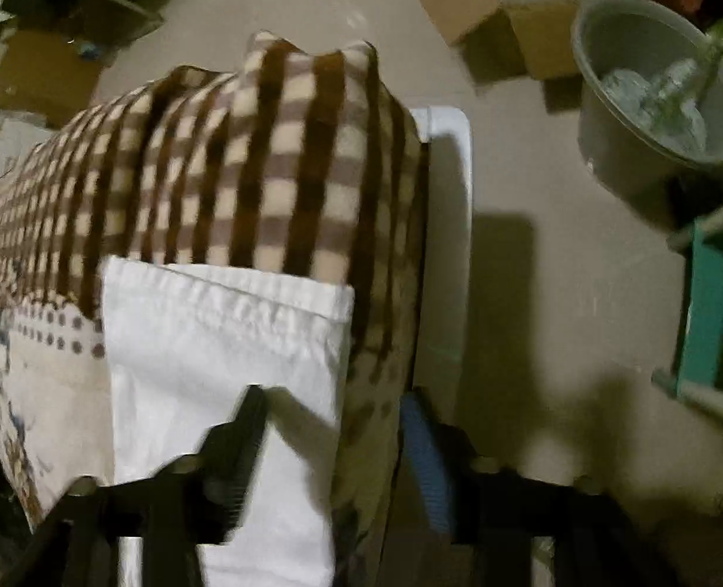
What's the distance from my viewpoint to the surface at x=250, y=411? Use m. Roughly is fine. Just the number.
0.10
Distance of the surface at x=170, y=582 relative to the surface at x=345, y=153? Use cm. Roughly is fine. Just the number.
19
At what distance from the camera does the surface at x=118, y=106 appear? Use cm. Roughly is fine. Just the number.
23
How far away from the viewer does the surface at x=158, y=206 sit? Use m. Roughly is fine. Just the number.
0.22
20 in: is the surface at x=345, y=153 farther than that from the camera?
No.
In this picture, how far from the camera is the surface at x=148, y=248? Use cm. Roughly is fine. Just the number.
22
